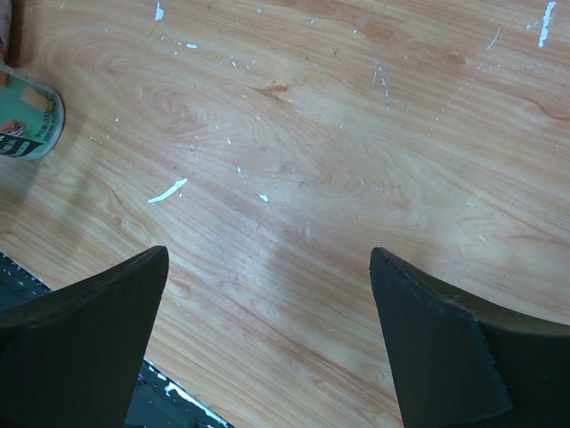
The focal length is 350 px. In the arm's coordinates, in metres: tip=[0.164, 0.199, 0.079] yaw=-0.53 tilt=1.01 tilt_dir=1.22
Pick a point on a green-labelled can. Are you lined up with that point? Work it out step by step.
Green-labelled can: pixel (32, 113)
Where the gripper would land, going straight down: (301, 256)
Offset right in the picture ≈ -0.192 m
Offset up in the picture ≈ 0.101 m
Picture right, in the arm's axes = (cos(yaw), sin(yaw)) = (cos(-0.53), sin(-0.53)) = (0.863, -0.506)
Picture up, in the arm's axes = (-sin(yaw), cos(yaw)) = (0.506, 0.863)
Move = offset right × picture right + offset up × picture up = -0.192 × (0.863, -0.506) + 0.101 × (0.506, 0.863) = (-0.115, 0.184) m
Target = tip + move = (0.164, 0.199) + (-0.115, 0.184) = (0.049, 0.383) m
Length of the move = √((-0.115)² + 0.184²) = 0.217 m
Lined up (within 0.02 m)? 0.217 ≥ 0.02, so no
